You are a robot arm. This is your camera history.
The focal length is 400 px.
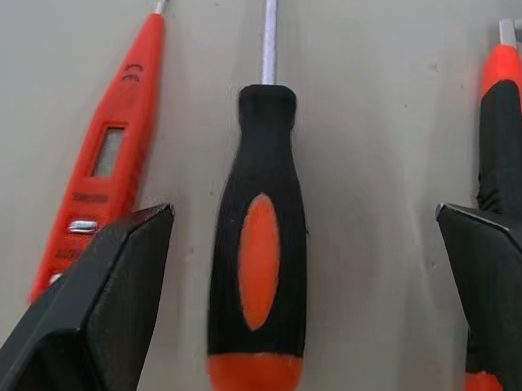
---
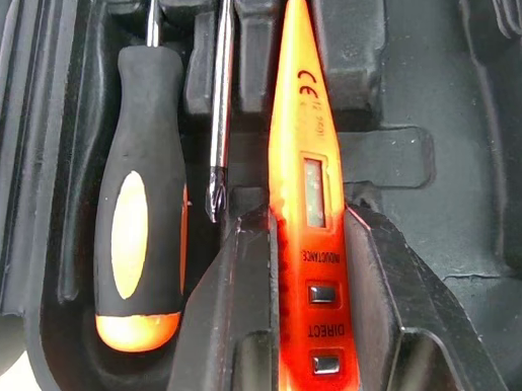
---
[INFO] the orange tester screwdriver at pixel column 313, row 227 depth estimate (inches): 4
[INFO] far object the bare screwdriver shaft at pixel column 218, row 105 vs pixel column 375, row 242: bare screwdriver shaft at pixel column 218, row 105
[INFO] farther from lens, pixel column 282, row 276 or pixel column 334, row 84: pixel column 334, row 84
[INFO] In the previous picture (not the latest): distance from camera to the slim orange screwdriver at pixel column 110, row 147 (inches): 4
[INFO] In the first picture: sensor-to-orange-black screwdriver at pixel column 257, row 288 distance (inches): 4
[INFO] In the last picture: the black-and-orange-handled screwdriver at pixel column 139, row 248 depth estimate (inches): 4
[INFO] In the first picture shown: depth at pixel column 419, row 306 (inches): 4
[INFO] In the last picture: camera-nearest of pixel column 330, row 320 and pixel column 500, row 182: pixel column 330, row 320
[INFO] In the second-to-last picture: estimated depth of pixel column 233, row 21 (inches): 6
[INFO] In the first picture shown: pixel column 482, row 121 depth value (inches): 5
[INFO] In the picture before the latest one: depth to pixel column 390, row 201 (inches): 5
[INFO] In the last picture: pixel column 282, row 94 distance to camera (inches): 4
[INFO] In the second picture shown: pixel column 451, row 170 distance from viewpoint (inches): 5
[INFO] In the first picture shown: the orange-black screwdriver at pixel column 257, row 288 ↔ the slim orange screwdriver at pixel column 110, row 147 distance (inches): 2
